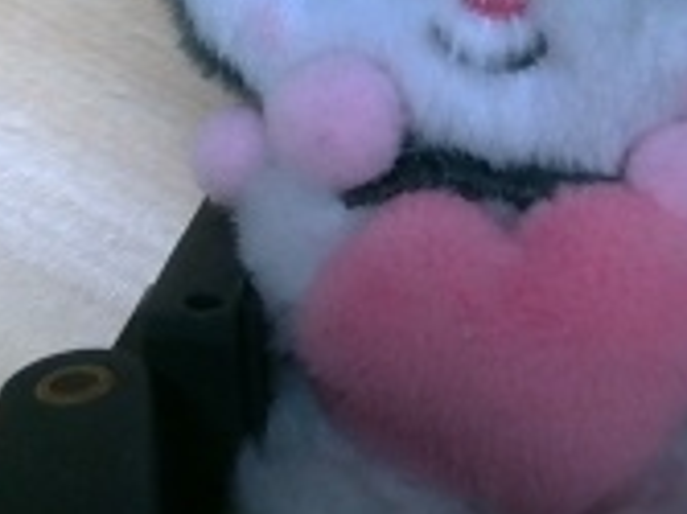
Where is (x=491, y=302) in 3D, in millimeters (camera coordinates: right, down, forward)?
(12, 4, 72)

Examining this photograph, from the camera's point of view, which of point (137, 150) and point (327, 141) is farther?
point (137, 150)

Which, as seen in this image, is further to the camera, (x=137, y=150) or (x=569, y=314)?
(x=137, y=150)

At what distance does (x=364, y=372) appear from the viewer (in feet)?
0.248

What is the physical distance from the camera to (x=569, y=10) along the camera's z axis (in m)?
0.070

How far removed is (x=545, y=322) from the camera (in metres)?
0.071

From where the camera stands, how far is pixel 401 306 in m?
0.074

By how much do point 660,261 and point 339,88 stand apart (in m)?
0.030

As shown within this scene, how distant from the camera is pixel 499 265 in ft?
0.239

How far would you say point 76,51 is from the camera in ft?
0.384

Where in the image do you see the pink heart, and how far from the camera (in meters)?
(524, 335), 0.072 meters

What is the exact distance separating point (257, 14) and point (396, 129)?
0.051 feet

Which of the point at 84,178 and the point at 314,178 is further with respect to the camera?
the point at 84,178

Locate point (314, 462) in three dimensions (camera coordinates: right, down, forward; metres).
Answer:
(-0.002, 0.018, 0.080)

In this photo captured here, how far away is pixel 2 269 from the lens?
0.123 metres

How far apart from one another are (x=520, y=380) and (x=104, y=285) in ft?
0.225

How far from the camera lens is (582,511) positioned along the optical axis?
7.4 cm

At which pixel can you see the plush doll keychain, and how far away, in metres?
(524, 121), 0.074 metres
